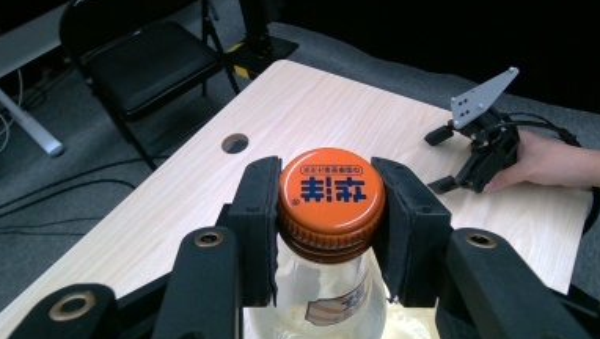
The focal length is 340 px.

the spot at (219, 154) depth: 59.4cm
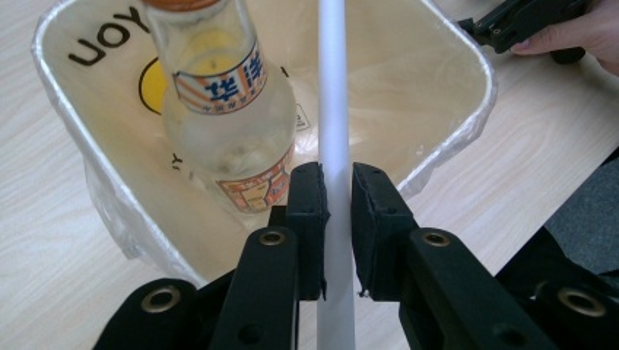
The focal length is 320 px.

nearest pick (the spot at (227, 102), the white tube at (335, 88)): The spot at (227, 102)
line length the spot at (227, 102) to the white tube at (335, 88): 4.5cm
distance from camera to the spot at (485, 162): 28.6cm
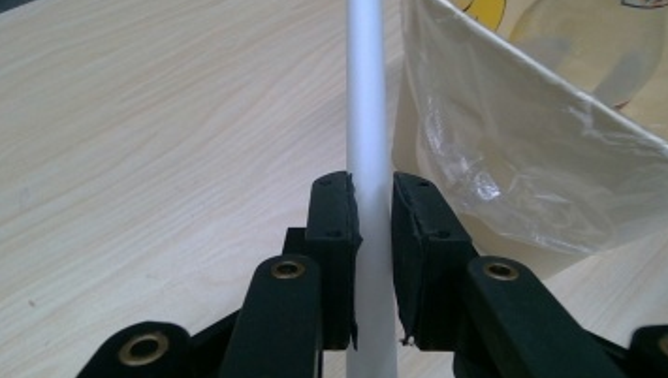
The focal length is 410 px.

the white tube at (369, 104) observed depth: 12.6cm
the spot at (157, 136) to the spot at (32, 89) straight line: 12.4cm
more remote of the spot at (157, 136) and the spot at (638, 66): The spot at (157, 136)
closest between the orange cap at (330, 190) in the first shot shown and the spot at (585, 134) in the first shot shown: The orange cap at (330, 190) in the first shot shown
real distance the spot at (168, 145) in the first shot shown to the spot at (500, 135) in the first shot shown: 134.5cm
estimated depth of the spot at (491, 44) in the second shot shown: 27.7cm
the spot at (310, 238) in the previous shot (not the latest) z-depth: 8.0cm
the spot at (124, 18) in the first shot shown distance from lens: 90.5cm
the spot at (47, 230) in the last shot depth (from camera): 27.1cm
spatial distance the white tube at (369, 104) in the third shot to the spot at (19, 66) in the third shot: 36.6cm
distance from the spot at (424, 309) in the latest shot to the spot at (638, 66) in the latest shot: 15.7cm
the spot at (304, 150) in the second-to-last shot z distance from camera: 27.4cm
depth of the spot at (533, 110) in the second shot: 30.6cm
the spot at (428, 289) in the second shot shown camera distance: 6.3cm
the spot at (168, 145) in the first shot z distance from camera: 148.4cm
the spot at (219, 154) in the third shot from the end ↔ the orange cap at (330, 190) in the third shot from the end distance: 52.7cm
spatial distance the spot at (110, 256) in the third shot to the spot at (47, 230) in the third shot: 5.0cm
